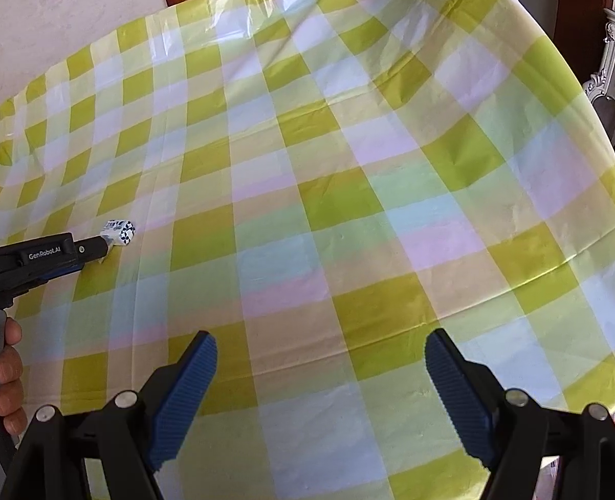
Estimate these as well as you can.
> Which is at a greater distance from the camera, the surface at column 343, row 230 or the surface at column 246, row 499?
The surface at column 343, row 230.
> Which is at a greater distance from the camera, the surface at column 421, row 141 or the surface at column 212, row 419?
The surface at column 421, row 141.
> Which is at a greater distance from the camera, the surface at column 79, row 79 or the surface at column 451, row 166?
The surface at column 79, row 79.
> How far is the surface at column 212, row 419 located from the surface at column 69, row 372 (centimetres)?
About 13.8 centimetres.
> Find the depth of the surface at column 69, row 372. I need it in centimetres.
About 18.4 centimetres.
